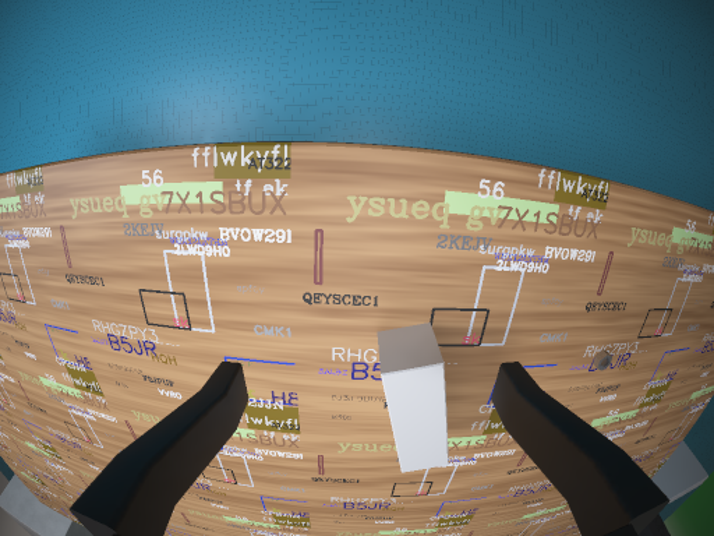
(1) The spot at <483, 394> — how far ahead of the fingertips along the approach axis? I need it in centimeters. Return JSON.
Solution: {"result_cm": 10.1}
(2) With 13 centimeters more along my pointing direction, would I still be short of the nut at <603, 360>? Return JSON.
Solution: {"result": false}
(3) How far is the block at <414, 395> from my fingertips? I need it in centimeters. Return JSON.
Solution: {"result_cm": 7.7}
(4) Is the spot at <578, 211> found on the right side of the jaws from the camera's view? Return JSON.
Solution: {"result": true}
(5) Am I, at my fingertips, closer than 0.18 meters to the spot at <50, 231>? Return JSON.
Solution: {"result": false}
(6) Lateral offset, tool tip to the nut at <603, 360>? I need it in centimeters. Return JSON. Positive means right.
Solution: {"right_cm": 21.9}
